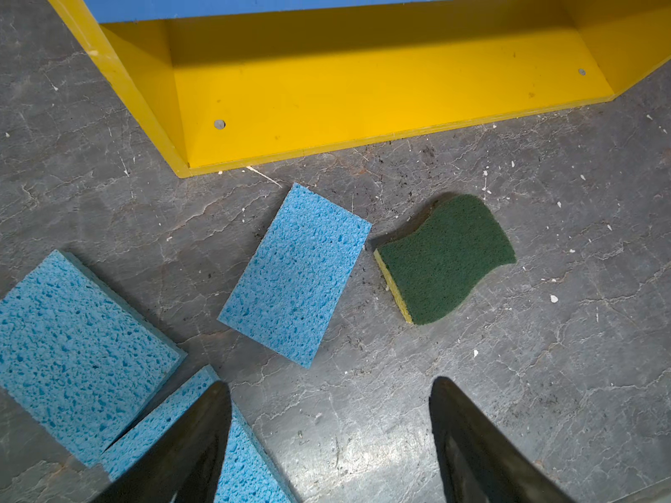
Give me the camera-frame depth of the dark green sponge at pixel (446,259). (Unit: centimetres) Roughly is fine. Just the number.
24
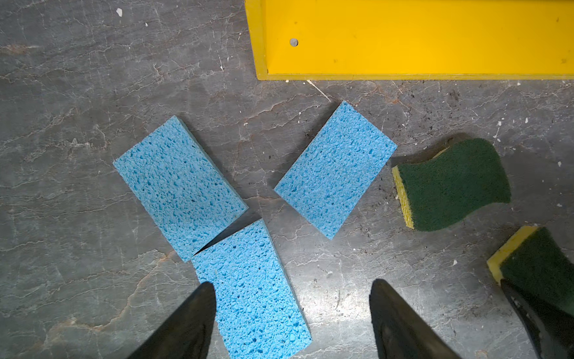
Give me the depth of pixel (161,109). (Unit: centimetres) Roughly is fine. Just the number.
25
